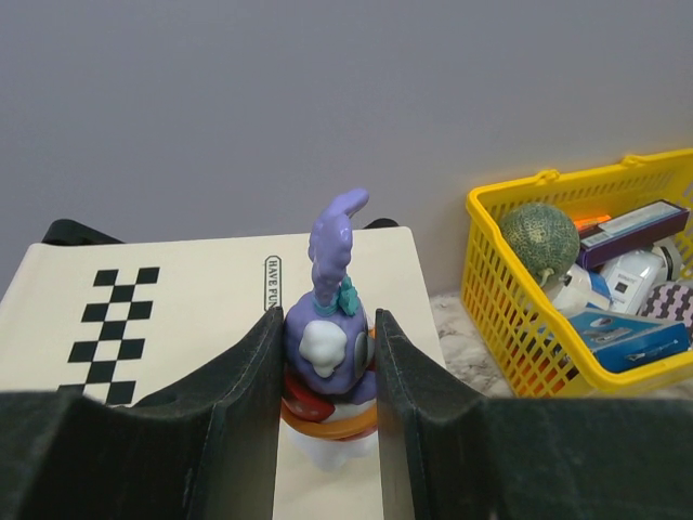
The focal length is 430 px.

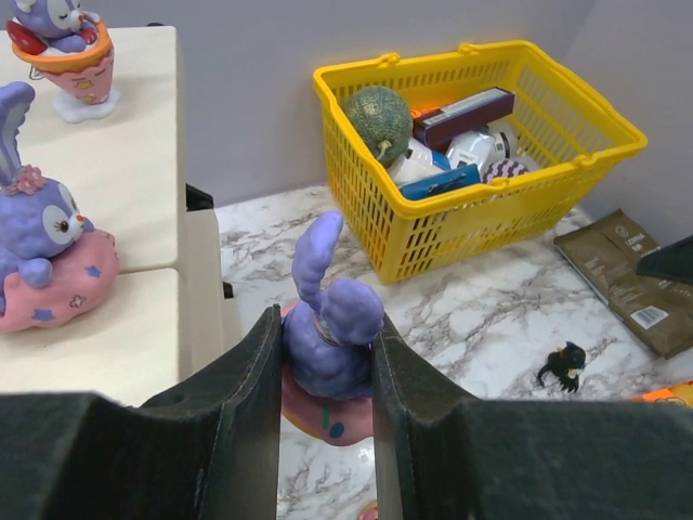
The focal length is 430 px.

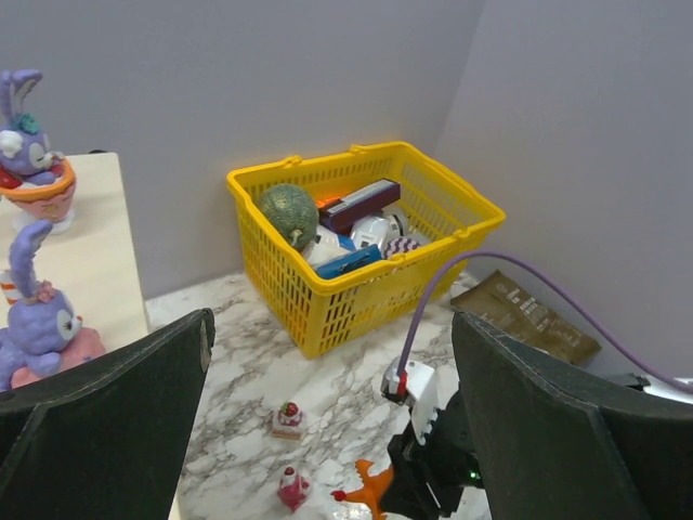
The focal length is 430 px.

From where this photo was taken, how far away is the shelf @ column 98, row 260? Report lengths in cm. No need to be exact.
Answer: about 30 cm
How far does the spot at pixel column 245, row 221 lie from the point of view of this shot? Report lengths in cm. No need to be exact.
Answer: about 76 cm
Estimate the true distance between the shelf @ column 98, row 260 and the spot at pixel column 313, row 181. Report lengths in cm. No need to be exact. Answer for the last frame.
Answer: about 62 cm
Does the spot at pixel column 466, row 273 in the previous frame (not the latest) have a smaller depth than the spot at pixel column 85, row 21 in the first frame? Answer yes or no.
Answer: no
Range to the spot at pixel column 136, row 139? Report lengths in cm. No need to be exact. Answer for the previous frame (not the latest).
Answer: about 26 cm
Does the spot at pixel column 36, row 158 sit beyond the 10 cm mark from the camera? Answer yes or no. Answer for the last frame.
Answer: yes
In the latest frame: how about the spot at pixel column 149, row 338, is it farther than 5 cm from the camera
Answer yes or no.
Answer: yes
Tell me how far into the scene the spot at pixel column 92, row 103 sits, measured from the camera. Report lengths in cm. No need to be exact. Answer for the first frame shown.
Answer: about 38 cm
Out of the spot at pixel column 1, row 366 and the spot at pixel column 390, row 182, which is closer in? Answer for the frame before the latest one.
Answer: the spot at pixel column 1, row 366
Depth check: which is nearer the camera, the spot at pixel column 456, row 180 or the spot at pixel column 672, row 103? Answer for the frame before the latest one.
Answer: the spot at pixel column 456, row 180
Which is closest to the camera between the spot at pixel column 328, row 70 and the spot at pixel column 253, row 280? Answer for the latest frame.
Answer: the spot at pixel column 328, row 70
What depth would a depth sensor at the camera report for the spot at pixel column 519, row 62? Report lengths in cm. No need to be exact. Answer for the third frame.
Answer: about 86 cm
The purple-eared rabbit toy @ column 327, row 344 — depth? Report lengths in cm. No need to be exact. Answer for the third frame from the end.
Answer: about 12 cm
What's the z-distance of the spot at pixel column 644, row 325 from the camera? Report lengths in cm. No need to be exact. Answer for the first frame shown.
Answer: about 49 cm
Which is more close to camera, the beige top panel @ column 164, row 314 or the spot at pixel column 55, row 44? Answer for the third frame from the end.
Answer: the beige top panel @ column 164, row 314
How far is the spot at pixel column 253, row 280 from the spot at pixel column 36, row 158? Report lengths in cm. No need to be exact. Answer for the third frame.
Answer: about 61 cm
